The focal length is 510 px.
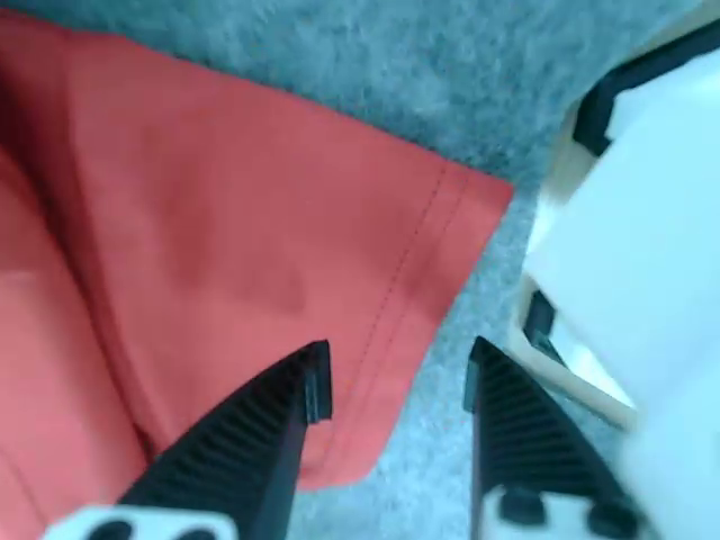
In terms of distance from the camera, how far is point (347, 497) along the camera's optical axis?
17.1cm

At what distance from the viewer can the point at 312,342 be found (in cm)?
12.3

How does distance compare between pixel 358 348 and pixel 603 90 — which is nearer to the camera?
pixel 603 90

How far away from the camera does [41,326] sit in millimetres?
113

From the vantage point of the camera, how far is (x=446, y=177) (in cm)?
12.0

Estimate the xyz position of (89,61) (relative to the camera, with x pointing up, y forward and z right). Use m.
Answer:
(0.043, 0.104, -0.055)

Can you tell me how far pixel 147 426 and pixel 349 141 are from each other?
0.308 ft

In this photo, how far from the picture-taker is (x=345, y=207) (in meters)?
0.125

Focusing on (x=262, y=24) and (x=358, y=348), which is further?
(x=358, y=348)

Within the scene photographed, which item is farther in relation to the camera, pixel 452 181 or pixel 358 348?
pixel 358 348

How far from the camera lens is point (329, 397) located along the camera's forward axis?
0.395 feet

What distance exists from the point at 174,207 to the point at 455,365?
87 millimetres

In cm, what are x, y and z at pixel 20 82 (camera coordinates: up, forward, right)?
(3.9, 10.6, -7.0)

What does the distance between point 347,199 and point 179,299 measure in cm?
4.8

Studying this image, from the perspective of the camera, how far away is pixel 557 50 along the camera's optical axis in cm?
11.2

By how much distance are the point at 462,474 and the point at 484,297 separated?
66 millimetres

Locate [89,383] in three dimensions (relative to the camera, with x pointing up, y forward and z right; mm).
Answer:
(-27, 125, -66)

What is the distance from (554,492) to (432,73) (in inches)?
3.41

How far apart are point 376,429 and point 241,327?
2.20 inches

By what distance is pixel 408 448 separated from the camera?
0.161 metres

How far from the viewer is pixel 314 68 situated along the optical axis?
0.113 meters
